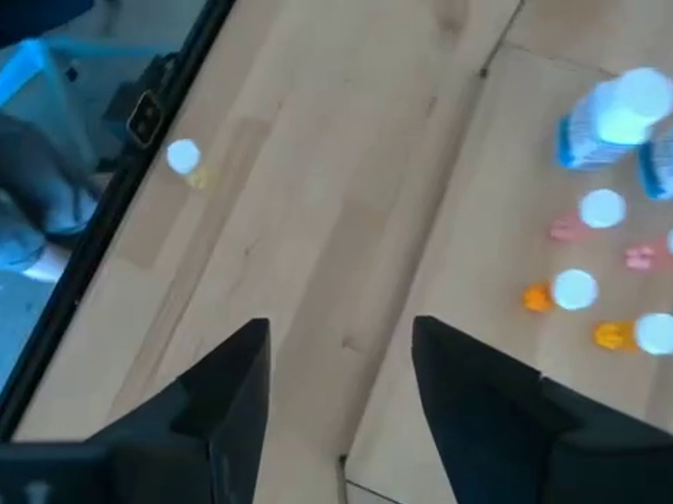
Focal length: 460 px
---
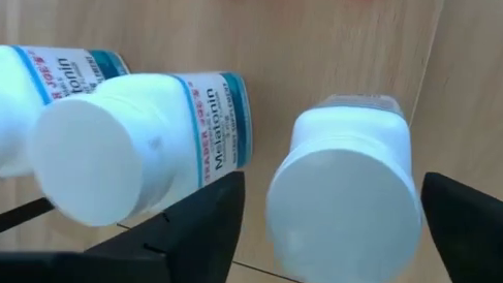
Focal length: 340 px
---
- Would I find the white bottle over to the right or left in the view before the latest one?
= right
